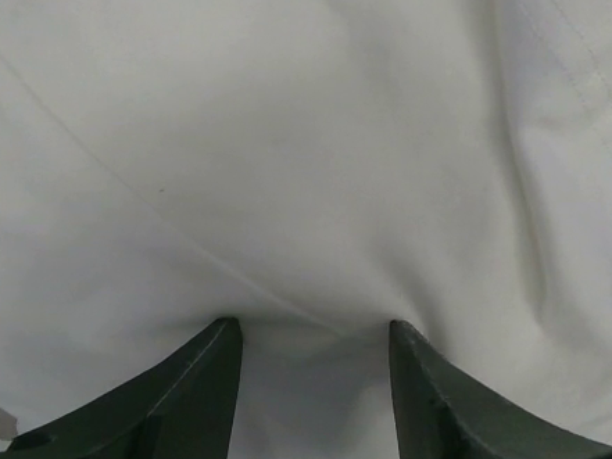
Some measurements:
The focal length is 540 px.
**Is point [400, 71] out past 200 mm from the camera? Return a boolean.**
false

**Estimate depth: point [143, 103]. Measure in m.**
Close to 0.143 m.

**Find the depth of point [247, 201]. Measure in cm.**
Approximately 15.0 cm.

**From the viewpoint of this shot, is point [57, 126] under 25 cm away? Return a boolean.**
true

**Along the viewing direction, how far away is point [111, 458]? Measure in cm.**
It's about 6.6 cm away.

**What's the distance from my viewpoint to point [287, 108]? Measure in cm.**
That's 14.7 cm.

